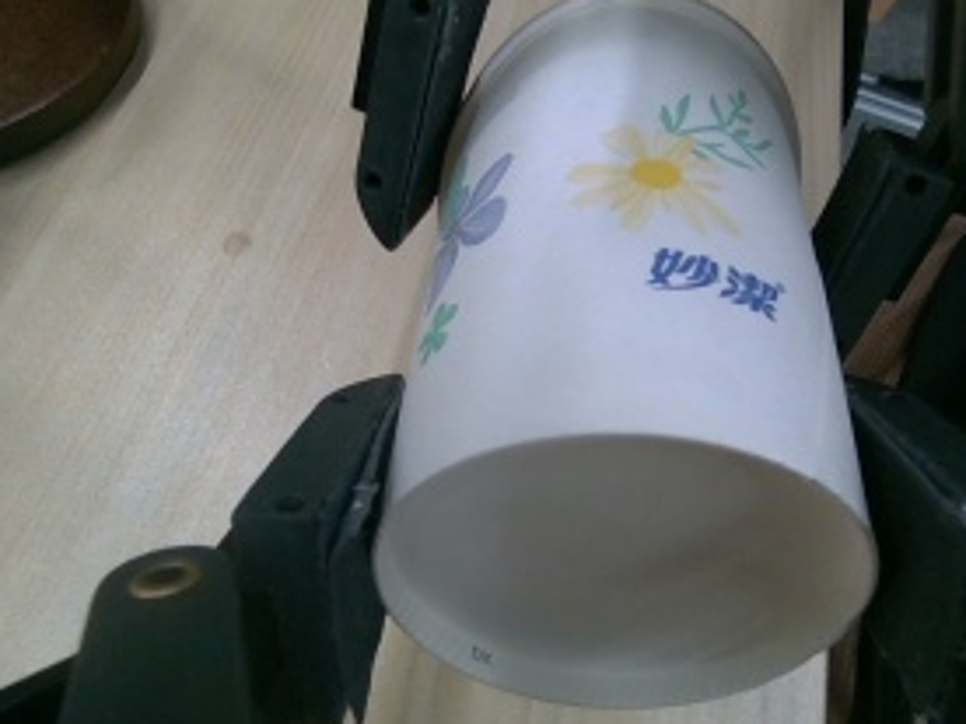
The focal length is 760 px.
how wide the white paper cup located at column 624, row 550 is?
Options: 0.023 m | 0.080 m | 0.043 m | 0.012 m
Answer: 0.043 m
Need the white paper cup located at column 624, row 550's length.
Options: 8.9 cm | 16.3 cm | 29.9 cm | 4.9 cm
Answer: 8.9 cm
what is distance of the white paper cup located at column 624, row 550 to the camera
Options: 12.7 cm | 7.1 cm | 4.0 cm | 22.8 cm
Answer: 7.1 cm
